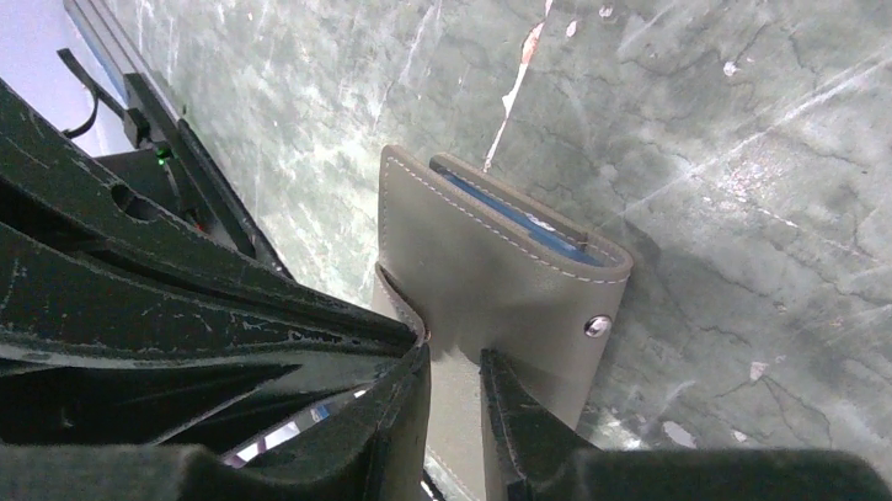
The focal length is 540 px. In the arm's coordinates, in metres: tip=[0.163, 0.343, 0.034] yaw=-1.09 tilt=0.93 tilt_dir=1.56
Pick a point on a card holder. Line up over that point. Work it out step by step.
Card holder: at (502, 280)
Spot straight below the gripper: (515, 331)
Gap right in the image: about 0.010 m (as if seen from straight overhead; perspective puts the point's pixel left of the landing spot)
Gap up in the image: about 0.026 m
Image right, in the arm's axes = (cos(yaw), sin(yaw)) = (cos(-1.09), sin(-1.09)) = (0.462, -0.887)
Image up, in the arm's axes = (-sin(yaw), cos(yaw)) = (0.887, 0.462)
Move = gap right * image right + gap up * image up = 0.010 * (0.462, -0.887) + 0.026 * (0.887, 0.462) = (0.028, 0.003) m
Target = tip + move = (0.163, 0.343) + (0.028, 0.003) = (0.191, 0.346) m
Length of the move = sqrt(0.028^2 + 0.003^2) = 0.028 m
Already lined up (within 0.02 m)? 0.028 >= 0.02, so no
